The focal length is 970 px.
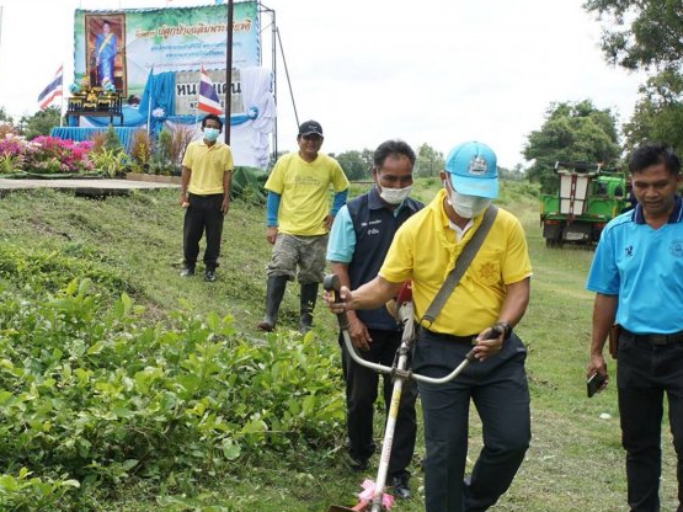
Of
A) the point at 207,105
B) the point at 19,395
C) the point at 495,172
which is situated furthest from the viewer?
the point at 207,105

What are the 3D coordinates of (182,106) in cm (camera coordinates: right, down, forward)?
(-537, -506, 3310)

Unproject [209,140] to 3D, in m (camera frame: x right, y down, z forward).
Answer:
(-1.47, -1.28, 10.90)

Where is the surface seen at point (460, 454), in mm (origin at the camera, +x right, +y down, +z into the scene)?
(518, 862, 4205)

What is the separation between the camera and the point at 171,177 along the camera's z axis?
21565 millimetres

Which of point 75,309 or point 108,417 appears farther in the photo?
point 75,309

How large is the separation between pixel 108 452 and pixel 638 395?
8.45 ft

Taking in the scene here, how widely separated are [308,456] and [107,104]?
30.3 metres

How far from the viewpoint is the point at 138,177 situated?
21776 mm

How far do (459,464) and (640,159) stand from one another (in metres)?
1.59

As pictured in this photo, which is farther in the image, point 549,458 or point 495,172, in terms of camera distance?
point 549,458

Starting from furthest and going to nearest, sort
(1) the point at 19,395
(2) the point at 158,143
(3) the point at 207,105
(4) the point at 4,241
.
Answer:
(2) the point at 158,143 → (3) the point at 207,105 → (4) the point at 4,241 → (1) the point at 19,395

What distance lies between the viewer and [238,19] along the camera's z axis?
32.6 metres

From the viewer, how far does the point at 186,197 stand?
1097 cm

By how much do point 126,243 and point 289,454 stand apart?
23.4ft

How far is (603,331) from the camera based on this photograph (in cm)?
469

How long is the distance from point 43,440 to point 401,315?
5.78 feet

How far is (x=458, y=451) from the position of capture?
4190mm

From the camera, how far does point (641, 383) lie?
14.7ft

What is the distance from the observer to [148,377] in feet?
16.5

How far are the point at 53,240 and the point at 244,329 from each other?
9.54 feet

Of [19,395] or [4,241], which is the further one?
[4,241]

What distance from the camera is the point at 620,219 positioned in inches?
182
